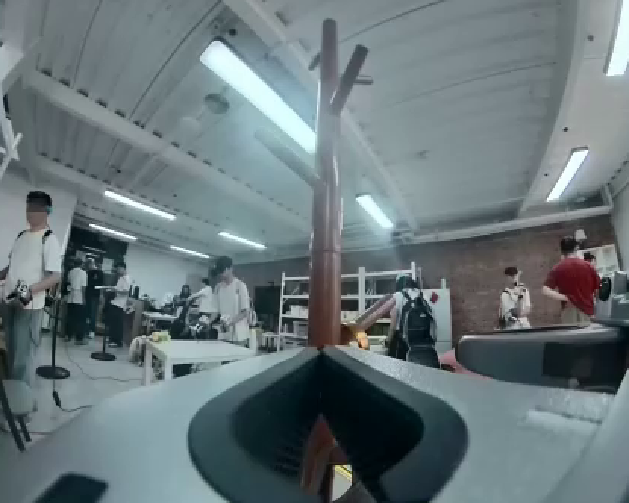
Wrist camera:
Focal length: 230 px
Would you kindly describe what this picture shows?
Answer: A wide-angle view from a gripper shows a reddish-brown wooden stand with peg-like branches in a busy workshop-like room, with several people standing around under bright ceiling lights.
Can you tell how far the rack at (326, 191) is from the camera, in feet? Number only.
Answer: 0.8
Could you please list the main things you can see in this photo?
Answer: There are a wooden stand with pegs, several people, a white table, white shelves, a black backpack, a brick wall and ceiling lights.
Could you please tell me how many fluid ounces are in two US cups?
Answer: 16 fluid ounces
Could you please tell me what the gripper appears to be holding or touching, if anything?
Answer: Possibly a reddish-brown wooden stand
